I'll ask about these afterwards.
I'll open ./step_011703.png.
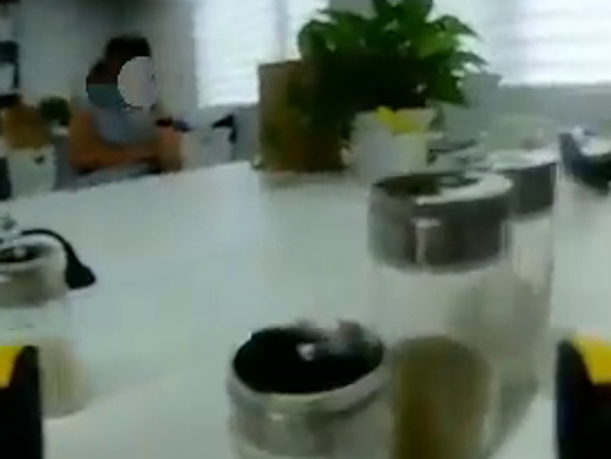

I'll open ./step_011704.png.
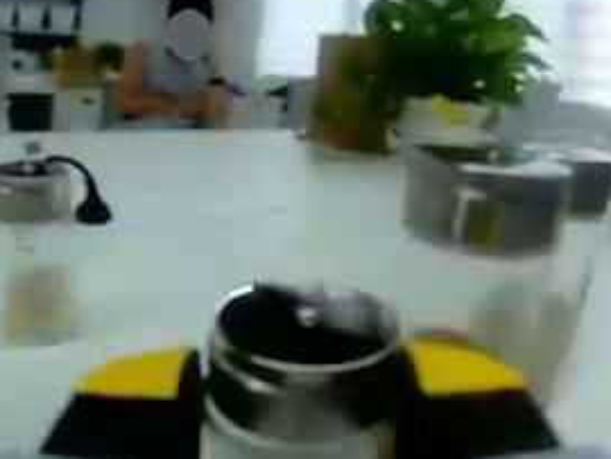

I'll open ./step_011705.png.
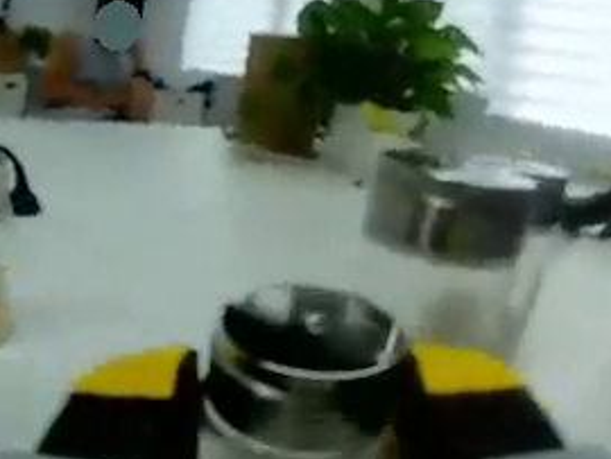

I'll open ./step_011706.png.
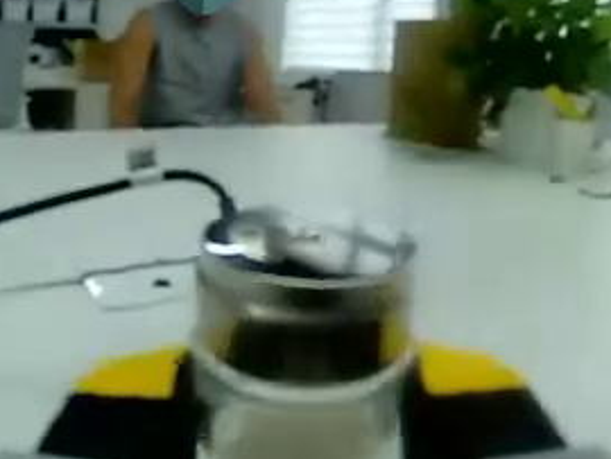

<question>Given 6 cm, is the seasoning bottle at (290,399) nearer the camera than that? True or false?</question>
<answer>false</answer>
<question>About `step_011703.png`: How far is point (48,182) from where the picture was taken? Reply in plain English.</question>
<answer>About 246.7 cm from the camera.</answer>
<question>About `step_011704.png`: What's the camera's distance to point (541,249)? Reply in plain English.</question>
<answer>12.7 cm.</answer>
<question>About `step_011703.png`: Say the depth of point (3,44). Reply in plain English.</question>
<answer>I'd say 392.3 cm.</answer>
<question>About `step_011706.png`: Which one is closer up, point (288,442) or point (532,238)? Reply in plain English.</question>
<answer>It looks like point (288,442) is nearer.</answer>
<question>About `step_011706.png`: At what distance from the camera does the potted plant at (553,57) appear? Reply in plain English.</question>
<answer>I'd estimate 67.9 cm.</answer>
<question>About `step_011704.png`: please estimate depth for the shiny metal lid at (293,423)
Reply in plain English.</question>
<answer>About 9.3 cm.</answer>
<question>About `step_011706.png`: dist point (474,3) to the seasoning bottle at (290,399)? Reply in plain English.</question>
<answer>Around 83.7 cm, point to point.</answer>
